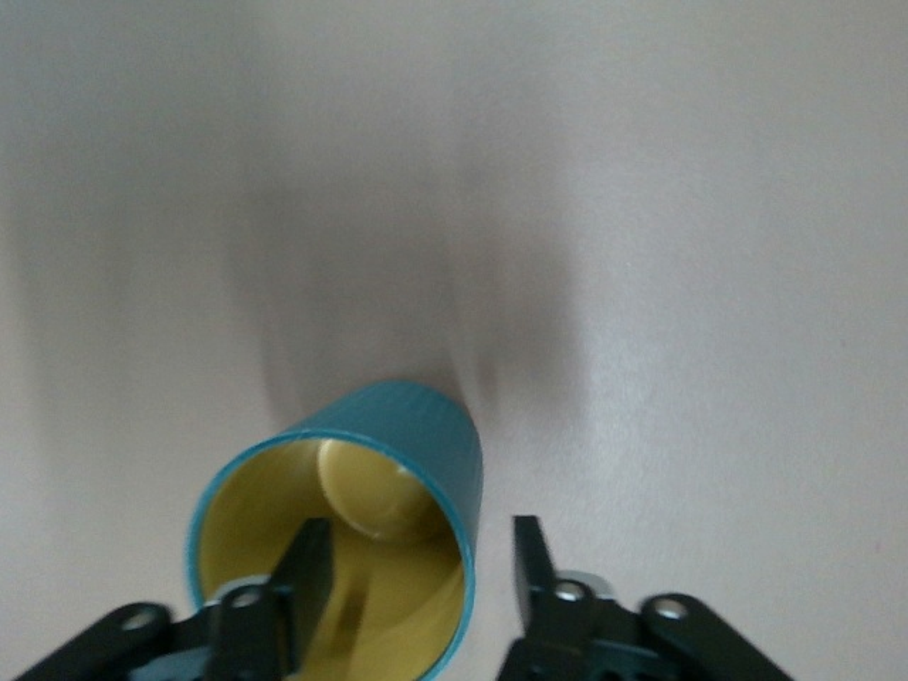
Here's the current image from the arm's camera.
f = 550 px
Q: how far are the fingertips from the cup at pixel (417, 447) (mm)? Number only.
34
